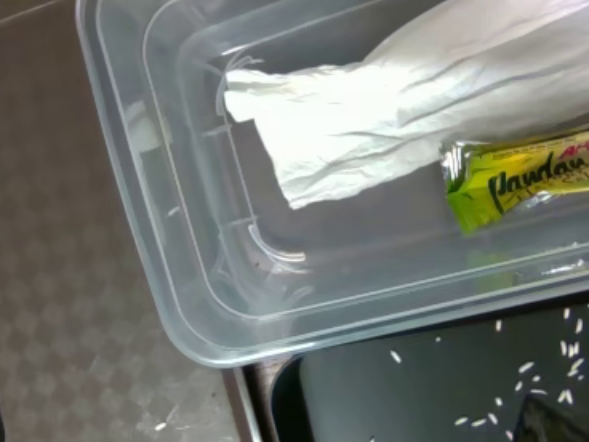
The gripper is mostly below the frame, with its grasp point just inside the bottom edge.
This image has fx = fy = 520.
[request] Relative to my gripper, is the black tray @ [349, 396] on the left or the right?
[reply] Right for the black tray @ [349, 396].
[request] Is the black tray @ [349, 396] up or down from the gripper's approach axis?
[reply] Go down.
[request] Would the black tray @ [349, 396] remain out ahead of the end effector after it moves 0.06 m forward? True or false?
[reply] true
